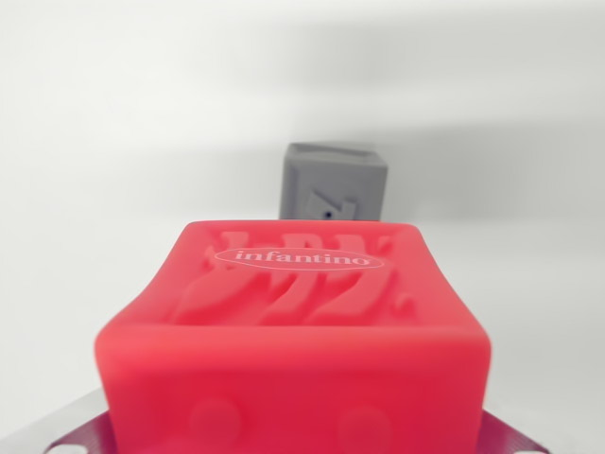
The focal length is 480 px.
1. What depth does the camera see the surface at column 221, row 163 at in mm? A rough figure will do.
The depth is 298 mm.
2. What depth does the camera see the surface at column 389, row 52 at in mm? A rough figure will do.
The depth is 278 mm.
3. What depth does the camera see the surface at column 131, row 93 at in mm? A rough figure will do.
The depth is 286 mm.
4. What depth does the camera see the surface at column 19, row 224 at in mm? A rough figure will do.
The depth is 311 mm.
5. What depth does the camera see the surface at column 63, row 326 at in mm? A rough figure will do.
The depth is 331 mm.
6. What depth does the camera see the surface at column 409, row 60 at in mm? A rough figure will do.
The depth is 279 mm.
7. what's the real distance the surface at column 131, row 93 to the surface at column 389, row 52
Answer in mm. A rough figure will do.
154 mm or so.
